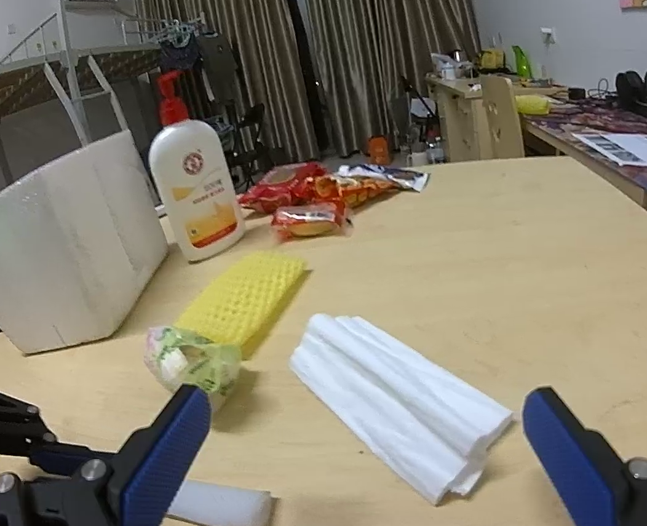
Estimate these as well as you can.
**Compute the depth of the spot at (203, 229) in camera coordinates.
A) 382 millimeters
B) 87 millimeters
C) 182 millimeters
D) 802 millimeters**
A

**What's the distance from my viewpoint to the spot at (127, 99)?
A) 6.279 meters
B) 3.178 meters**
B

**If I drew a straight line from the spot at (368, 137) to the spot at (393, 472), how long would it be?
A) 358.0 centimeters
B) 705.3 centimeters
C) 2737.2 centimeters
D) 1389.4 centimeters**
A

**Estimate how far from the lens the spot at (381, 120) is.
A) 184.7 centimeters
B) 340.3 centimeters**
B

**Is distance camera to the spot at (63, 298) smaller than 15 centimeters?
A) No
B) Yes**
A

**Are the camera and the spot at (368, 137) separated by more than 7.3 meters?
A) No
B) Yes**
A

